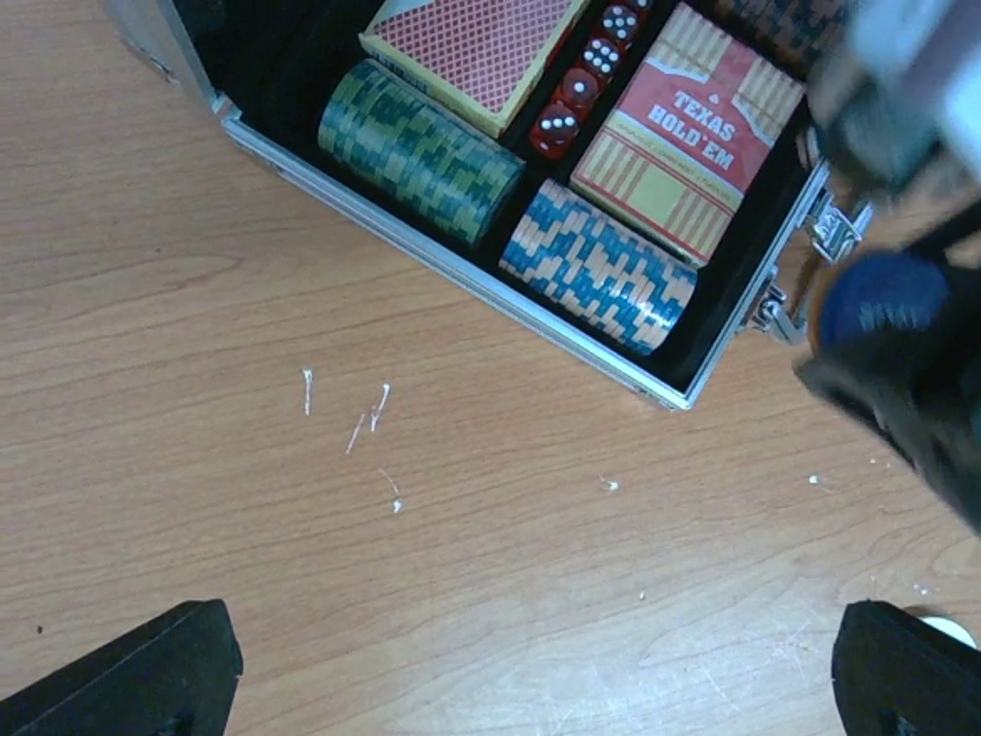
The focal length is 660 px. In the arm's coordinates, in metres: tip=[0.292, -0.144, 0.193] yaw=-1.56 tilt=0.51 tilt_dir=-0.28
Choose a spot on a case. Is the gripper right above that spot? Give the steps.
Case: pixel (265, 62)
Going straight down, the gripper lands at: (468, 509)
Gap right in the picture ≈ -0.075 m
Gap up in the picture ≈ 0.163 m
Picture right, in the arm's axes = (cos(yaw), sin(yaw)) = (cos(-1.56), sin(-1.56)) = (0.011, -1.000)
Picture up, in the arm's axes = (-sin(yaw), cos(yaw)) = (1.000, 0.011)
Move = gap right × picture right + gap up × picture up = -0.075 × (0.011, -1.000) + 0.163 × (1.000, 0.011) = (0.162, 0.077) m
Target = tip + move = (0.292, -0.144) + (0.162, 0.077) = (0.454, -0.067) m
Length of the move = √(0.162² + 0.077²) = 0.179 m
Lined up (within 0.02 m)? 0.179 ≥ 0.02, so no
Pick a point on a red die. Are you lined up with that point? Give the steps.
Red die: pixel (557, 126)
Going straight down, the gripper lands at: (468, 509)
Gap right in the picture ≈ 0.034 m
Gap up in the picture ≈ 0.156 m
Picture right, in the arm's axes = (cos(yaw), sin(yaw)) = (cos(-1.56), sin(-1.56)) = (0.011, -1.000)
Picture up, in the arm's axes = (-sin(yaw), cos(yaw)) = (1.000, 0.011)
Move = gap right × picture right + gap up × picture up = 0.034 × (0.011, -1.000) + 0.156 × (1.000, 0.011) = (0.156, -0.032) m
Target = tip + move = (0.292, -0.144) + (0.156, -0.032) = (0.448, -0.176) m
Length of the move = √(0.156² + (-0.032)²) = 0.159 m
Lined up (within 0.02 m)? 0.159 ≥ 0.02, so no
